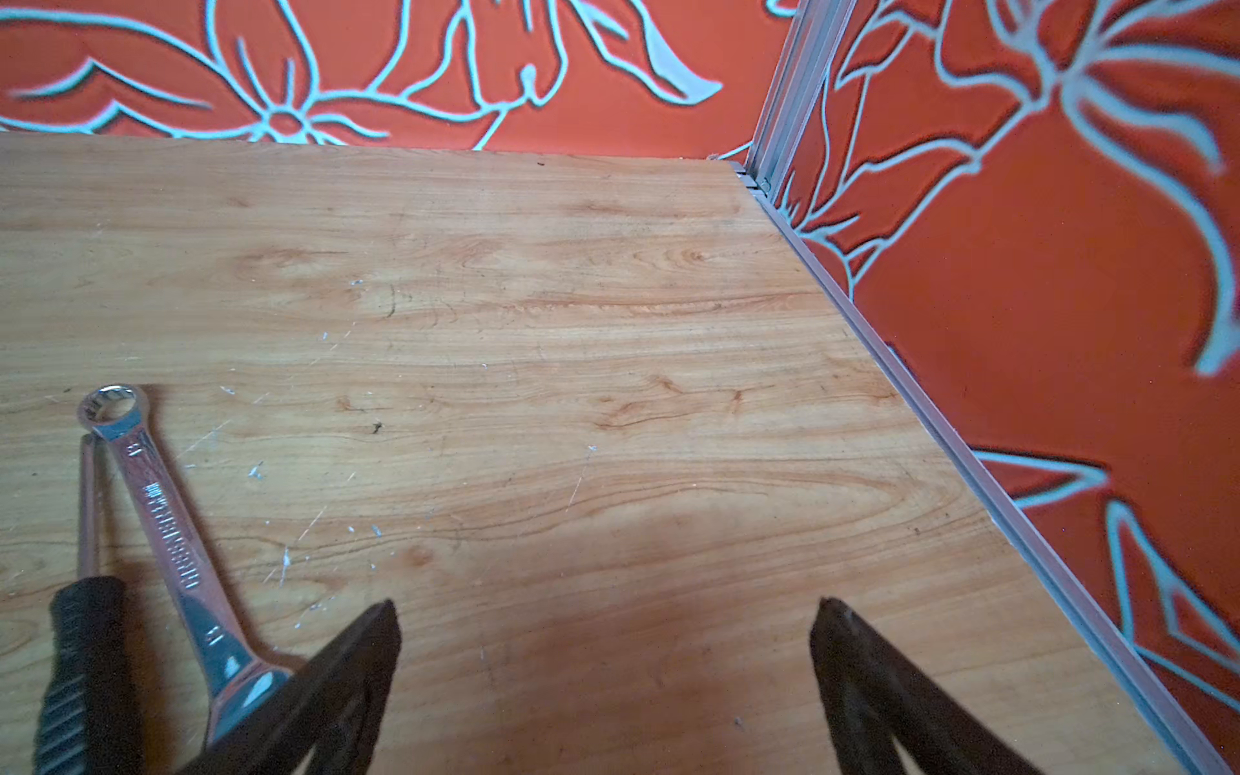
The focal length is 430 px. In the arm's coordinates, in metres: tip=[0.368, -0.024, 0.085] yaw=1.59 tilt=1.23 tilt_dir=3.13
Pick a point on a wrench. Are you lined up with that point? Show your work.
Wrench: pixel (243, 679)
Going straight down, the gripper lands at: (582, 692)
Offset right in the picture ≈ -0.105 m
Offset up in the picture ≈ 0.001 m
Picture right, in the arm's axes = (cos(yaw), sin(yaw)) = (cos(1.59), sin(1.59)) = (-0.019, 1.000)
Picture up, in the arm's axes = (-sin(yaw), cos(yaw)) = (-1.000, -0.019)
Move = offset right * picture right + offset up * picture up = -0.105 * (-0.019, 1.000) + 0.001 * (-1.000, -0.019) = (0.001, -0.105) m
Goal = tip + move = (0.368, -0.024) + (0.001, -0.105) = (0.369, -0.129) m
Length of the move = sqrt(0.001^2 + (-0.105)^2) = 0.105 m
Lined up (within 0.02 m)? 0.105 >= 0.02, so no
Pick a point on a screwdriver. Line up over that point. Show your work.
Screwdriver: pixel (97, 738)
Going straight down, the gripper lands at: (582, 692)
Offset right in the picture ≈ -0.126 m
Offset up in the picture ≈ -0.014 m
Picture right, in the arm's axes = (cos(yaw), sin(yaw)) = (cos(1.59), sin(1.59)) = (-0.019, 1.000)
Picture up, in the arm's axes = (-sin(yaw), cos(yaw)) = (-1.000, -0.019)
Move = offset right * picture right + offset up * picture up = -0.126 * (-0.019, 1.000) + (-0.014) * (-1.000, -0.019) = (0.016, -0.126) m
Goal = tip + move = (0.368, -0.024) + (0.016, -0.126) = (0.384, -0.150) m
Length of the move = sqrt(0.016^2 + (-0.126)^2) = 0.127 m
Lined up before moving (within 0.02 m)? 0.127 >= 0.02, so no
